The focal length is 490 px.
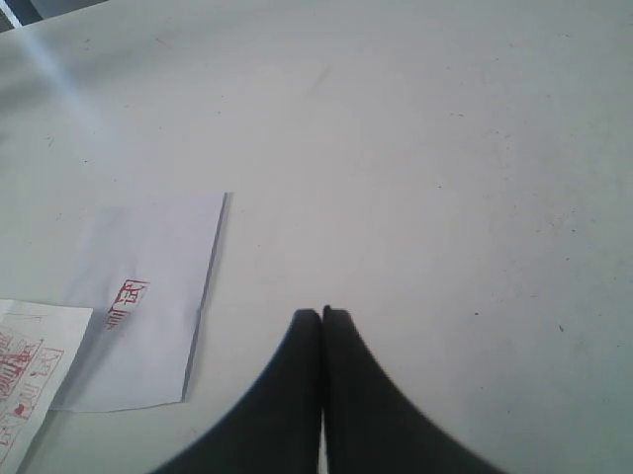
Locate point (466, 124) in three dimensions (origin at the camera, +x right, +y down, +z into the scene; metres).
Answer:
(0.110, -0.066, 0.355)

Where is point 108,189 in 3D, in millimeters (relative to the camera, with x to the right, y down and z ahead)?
(-164, -21, 391)

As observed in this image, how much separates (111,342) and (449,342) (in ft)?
0.63

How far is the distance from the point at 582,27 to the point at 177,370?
1.331 ft

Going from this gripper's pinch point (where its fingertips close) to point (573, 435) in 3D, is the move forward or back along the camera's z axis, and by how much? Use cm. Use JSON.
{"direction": "forward", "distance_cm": 8.6}

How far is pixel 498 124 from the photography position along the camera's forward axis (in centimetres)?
34.8

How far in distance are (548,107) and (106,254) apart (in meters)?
0.33

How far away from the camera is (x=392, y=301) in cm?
26.7

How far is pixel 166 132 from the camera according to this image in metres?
0.43

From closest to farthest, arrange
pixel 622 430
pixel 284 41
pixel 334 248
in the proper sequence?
pixel 622 430 → pixel 334 248 → pixel 284 41

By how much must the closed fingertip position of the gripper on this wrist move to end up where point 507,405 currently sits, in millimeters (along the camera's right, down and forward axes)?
(85, 53, 100)

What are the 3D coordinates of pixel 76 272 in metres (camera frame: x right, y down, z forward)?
(-0.161, 0.039, 0.332)

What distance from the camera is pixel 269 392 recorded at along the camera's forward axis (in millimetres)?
80

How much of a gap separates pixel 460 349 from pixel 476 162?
0.14 meters

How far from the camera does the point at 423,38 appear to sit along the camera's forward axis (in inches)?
17.41

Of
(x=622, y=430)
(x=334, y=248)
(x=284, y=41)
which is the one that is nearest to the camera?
(x=622, y=430)

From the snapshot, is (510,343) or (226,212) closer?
(510,343)

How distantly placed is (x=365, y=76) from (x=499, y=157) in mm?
150

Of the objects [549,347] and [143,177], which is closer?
[549,347]

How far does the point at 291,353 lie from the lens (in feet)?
0.31

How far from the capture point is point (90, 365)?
10.95 inches

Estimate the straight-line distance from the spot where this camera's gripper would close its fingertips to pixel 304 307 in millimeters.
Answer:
158

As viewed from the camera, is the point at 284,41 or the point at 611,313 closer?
the point at 611,313

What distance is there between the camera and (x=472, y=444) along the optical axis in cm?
21.1

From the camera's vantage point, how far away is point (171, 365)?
268 millimetres

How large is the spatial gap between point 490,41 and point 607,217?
20.8cm

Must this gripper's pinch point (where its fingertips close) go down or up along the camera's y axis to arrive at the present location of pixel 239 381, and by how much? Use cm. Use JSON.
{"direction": "down", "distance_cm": 5.5}
